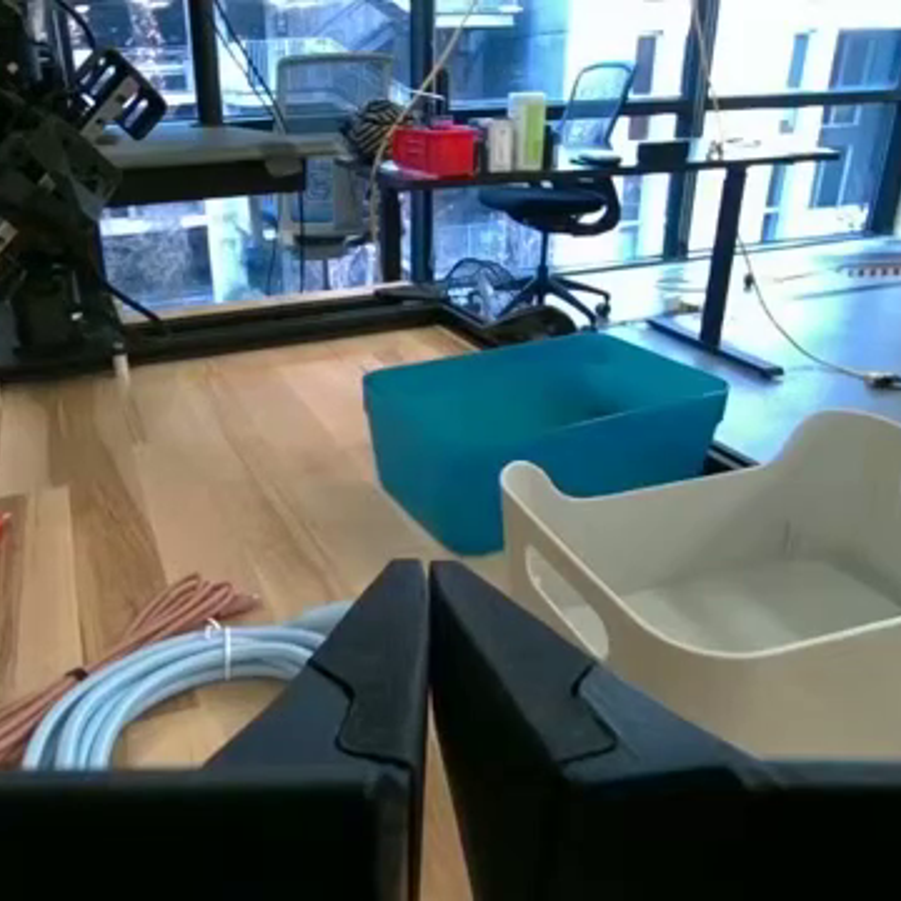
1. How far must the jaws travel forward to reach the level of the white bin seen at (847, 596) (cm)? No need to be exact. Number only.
23
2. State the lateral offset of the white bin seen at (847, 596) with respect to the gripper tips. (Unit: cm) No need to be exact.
21 right
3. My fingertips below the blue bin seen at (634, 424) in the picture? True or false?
true
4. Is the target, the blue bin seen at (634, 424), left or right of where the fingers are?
right
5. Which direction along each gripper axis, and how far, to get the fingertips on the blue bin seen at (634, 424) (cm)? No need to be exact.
13 right, 8 down, 30 forward
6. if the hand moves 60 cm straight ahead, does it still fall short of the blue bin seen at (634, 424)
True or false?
false
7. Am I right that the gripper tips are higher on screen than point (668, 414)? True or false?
false
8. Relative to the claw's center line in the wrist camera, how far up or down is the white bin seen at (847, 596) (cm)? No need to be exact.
14 down
